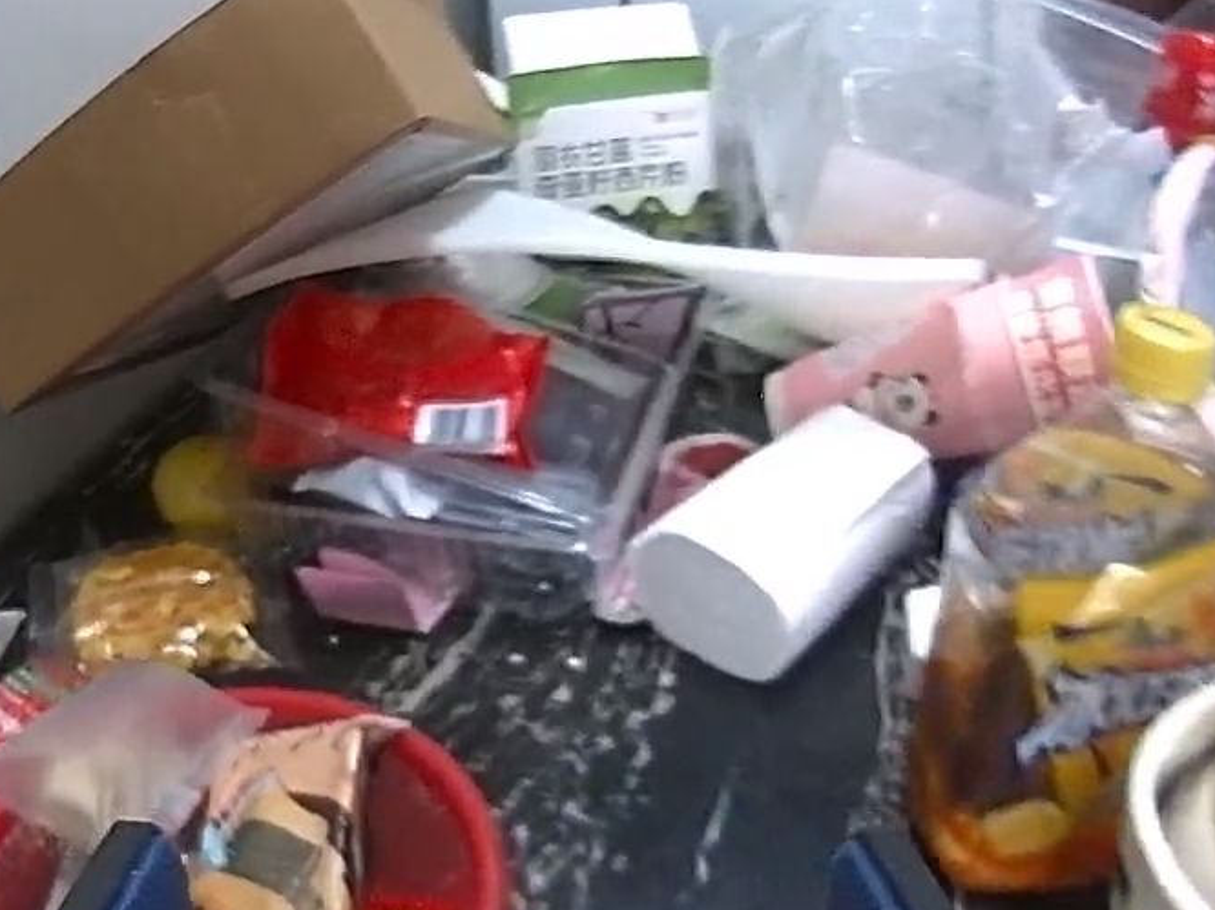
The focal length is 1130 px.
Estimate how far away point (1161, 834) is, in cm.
21.4
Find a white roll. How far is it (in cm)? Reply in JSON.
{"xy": [768, 551], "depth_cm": 43.3}
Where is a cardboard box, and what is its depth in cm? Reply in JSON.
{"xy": [323, 99], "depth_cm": 40.5}
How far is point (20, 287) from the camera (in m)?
0.446
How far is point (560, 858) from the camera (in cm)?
38.7
